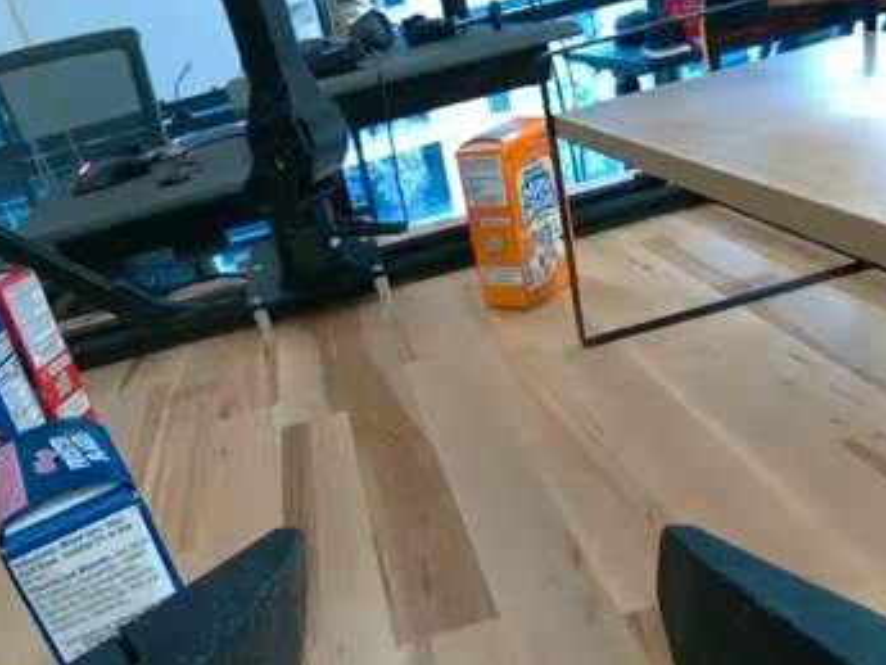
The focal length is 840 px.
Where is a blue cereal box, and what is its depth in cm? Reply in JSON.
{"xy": [80, 545], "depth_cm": 23.4}
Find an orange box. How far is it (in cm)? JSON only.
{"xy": [504, 160], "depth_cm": 57.3}
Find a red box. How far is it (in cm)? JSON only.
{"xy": [6, 288], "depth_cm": 53.2}
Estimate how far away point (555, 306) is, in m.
0.620
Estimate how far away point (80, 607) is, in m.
0.239
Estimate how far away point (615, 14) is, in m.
3.339
